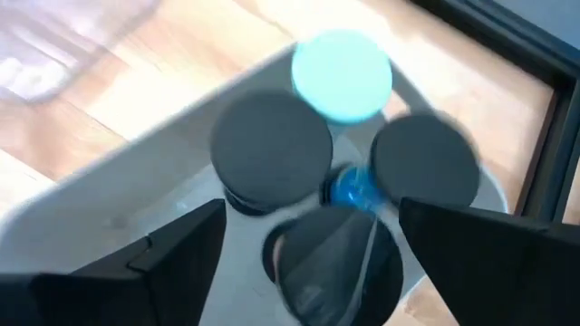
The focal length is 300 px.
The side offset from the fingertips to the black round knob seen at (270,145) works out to 17 millimetres to the left.
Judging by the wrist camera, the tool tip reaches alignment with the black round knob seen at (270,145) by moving up.
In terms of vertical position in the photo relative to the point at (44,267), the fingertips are further up.
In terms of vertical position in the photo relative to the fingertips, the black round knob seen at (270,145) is further up.
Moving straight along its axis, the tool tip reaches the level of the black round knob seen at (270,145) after 10 millimetres.
